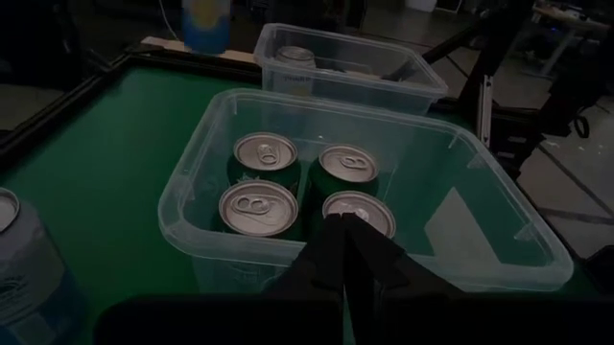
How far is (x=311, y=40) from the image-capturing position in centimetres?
57.8

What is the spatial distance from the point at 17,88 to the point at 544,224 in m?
2.746

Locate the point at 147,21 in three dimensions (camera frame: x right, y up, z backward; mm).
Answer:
(-1587, 1515, -3010)

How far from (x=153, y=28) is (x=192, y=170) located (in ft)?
11.035

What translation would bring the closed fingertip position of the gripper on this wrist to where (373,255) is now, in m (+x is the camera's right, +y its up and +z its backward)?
(0.005, 0.000, 0.037)

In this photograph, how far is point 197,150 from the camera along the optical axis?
0.211 meters

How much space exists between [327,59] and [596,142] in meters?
3.442

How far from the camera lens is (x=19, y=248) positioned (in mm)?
179

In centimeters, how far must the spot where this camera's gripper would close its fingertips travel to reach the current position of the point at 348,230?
2.0

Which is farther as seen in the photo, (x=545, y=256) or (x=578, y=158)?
(x=578, y=158)

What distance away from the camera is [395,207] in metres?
0.363

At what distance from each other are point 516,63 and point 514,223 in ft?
15.838

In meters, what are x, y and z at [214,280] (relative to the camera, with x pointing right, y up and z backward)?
(-0.059, -0.065, -0.192)

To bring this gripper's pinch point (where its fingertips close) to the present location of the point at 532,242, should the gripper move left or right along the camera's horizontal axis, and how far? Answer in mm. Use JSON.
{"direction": "right", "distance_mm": 141}

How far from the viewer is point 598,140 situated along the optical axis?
113.51 inches

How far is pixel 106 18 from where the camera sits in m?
2.949

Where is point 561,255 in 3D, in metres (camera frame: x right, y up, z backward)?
(0.157, -0.049, -0.191)

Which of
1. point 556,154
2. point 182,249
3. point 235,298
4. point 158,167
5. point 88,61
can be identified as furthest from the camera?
point 556,154

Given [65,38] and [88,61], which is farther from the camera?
[65,38]

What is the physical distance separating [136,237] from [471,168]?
1.113 ft

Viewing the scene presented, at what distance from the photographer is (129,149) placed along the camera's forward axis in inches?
16.76

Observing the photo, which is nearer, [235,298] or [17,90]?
[235,298]

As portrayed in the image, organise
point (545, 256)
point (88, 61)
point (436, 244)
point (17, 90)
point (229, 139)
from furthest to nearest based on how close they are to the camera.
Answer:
point (17, 90)
point (88, 61)
point (436, 244)
point (229, 139)
point (545, 256)

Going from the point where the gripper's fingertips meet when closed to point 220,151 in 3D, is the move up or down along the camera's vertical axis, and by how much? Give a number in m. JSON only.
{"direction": "up", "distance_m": 0.039}

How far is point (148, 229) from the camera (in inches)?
13.08

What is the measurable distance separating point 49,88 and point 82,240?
7.809 feet

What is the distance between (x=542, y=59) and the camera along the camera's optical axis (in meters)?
3.935
